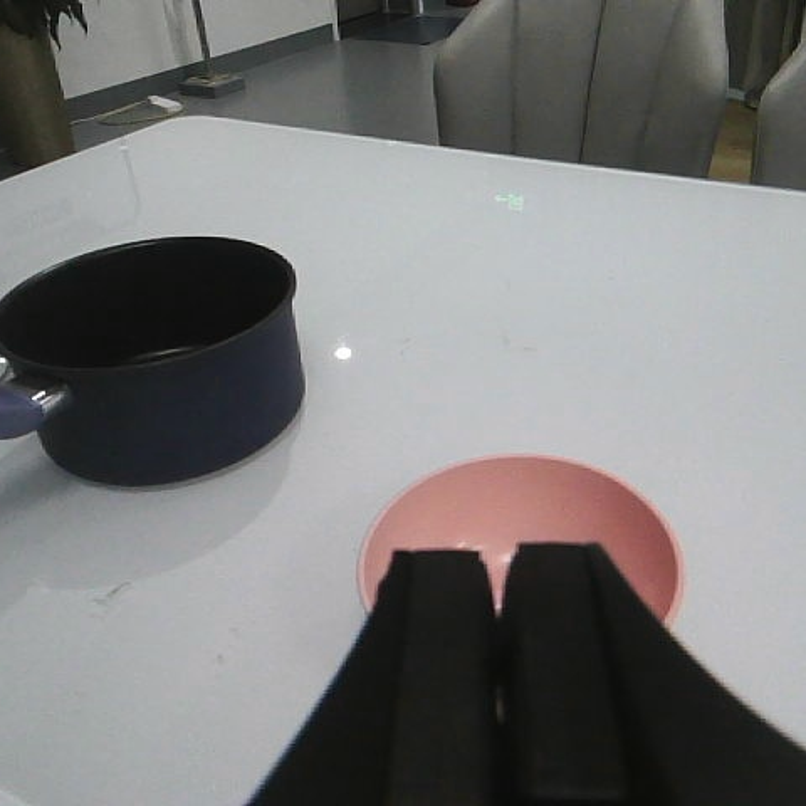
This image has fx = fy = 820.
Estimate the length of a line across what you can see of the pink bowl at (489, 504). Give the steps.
Actual span ≈ 13.0 cm
Edges: (371, 528), (675, 542)
Apparent span = √((675 − 371)² + (542 − 528)²) = 304 px
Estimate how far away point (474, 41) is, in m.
1.358
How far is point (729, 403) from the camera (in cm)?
53.6
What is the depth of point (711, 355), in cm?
58.7
